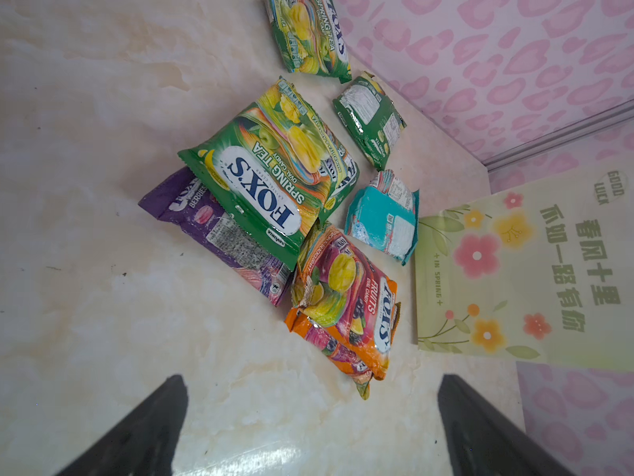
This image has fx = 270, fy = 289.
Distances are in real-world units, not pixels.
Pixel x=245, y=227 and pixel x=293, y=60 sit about 24.7 centimetres from each other.
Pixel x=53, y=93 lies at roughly 21.4 centimetres from the camera.
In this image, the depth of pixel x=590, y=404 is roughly 61.3 centimetres.
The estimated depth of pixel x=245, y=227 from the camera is 24.7 centimetres.
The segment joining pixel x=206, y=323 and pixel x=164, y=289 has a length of 4.8 centimetres.
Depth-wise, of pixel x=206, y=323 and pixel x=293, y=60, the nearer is pixel x=206, y=323.
